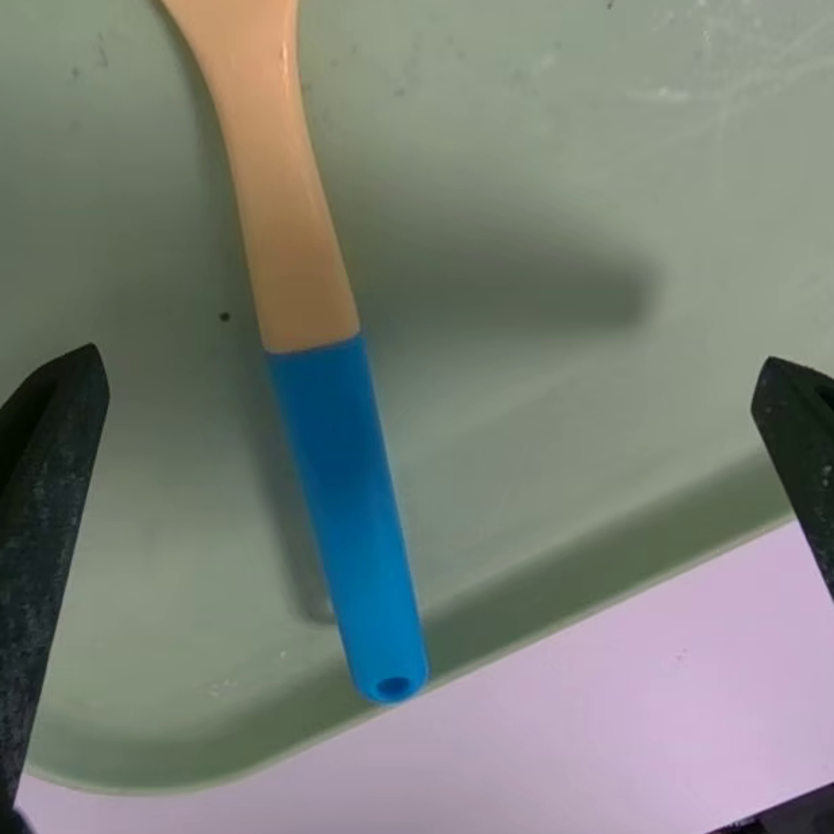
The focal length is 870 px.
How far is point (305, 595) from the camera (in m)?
0.166
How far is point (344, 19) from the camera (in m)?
0.107
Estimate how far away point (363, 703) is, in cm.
17.8
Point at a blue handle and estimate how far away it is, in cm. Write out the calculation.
Pixel: (321, 377)
Endpoints: (313, 531), (396, 514)
Apparent span = sqrt((396 - 313)^2 + (531 - 514)^2) = 85 px
True span ≈ 1.3 cm
Distance from the camera = focal length * true span / apparent span = 870 * 1.3 / 85 = 13.3 cm
